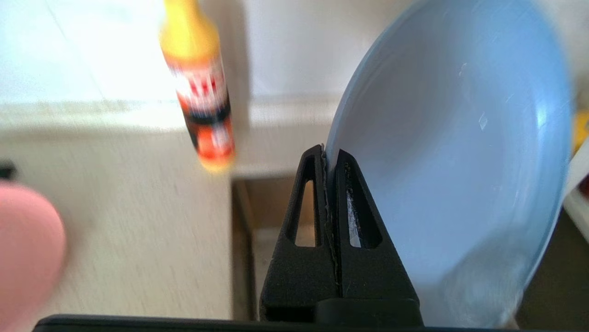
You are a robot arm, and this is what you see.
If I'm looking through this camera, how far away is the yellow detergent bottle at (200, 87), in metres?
0.322 metres.
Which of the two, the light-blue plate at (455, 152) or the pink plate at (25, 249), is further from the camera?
The pink plate.
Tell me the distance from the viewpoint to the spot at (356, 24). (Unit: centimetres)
36.8 centimetres.
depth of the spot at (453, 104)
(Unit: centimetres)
17.0 centimetres.
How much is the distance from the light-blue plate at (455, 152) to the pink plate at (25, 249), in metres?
0.446 metres.
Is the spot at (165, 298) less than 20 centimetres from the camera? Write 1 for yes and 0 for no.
0
